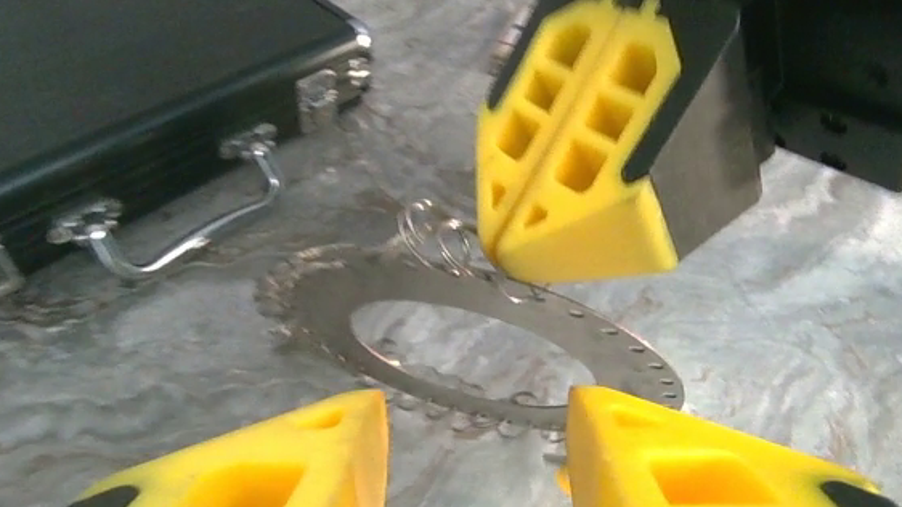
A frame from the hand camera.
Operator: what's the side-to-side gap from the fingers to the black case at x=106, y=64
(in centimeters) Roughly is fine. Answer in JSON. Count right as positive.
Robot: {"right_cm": -20}
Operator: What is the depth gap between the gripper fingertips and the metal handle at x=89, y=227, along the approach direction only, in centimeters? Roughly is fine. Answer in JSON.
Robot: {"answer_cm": 20}
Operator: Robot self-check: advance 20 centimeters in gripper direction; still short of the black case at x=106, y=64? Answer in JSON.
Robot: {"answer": true}
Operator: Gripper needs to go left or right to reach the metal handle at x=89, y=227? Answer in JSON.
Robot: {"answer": "left"}
